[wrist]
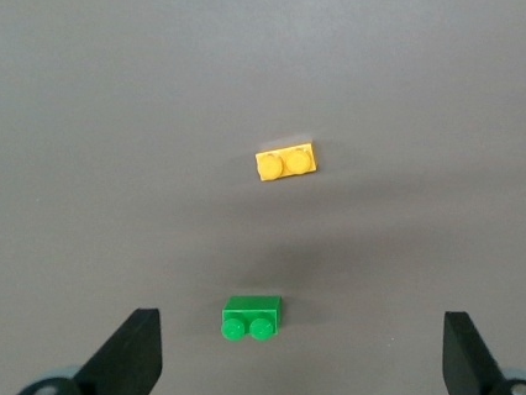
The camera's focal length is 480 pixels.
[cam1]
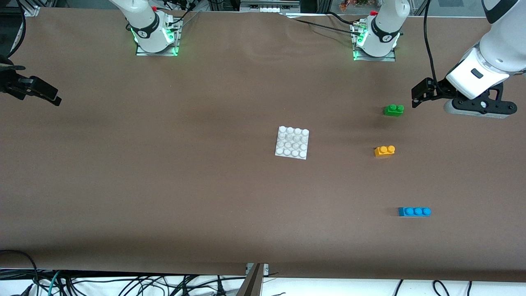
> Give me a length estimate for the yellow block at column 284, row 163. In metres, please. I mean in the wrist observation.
In real life, the yellow block at column 284, row 163 is about 0.064 m long.
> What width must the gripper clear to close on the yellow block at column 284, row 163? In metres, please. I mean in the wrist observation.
The span of the yellow block at column 284, row 163 from edge to edge is 0.033 m.
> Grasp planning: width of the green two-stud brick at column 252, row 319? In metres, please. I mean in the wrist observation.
The real-world width of the green two-stud brick at column 252, row 319 is close to 0.067 m.
